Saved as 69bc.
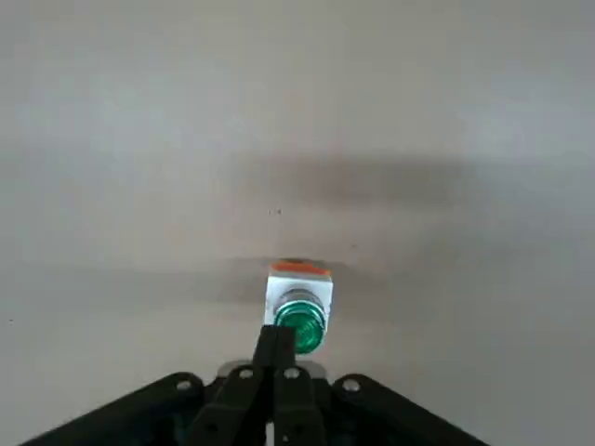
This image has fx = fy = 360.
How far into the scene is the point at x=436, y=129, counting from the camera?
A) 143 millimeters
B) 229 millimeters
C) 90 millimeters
B
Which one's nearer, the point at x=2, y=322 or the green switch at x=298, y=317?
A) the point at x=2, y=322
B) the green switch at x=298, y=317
B
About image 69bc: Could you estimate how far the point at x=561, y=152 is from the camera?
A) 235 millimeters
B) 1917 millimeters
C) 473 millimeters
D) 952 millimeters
A
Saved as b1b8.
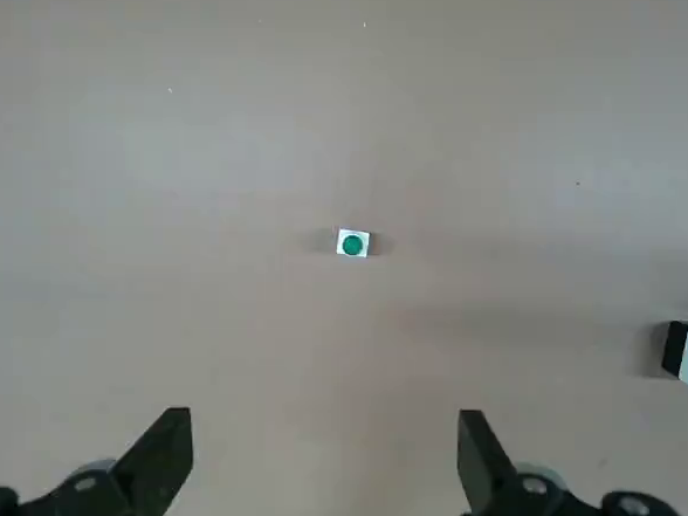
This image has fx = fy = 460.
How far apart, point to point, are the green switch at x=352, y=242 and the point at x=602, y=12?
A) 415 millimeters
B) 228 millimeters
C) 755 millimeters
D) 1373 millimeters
A
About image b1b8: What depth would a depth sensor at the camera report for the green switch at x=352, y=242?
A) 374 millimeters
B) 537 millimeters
B
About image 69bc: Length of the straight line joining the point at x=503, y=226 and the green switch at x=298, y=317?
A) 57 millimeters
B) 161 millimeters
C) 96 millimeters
B
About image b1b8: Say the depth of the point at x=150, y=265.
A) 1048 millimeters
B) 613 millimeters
B
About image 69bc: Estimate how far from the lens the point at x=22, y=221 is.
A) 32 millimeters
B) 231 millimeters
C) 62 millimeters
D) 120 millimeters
B
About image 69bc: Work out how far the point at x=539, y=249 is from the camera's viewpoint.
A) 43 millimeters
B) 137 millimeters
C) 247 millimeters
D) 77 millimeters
C
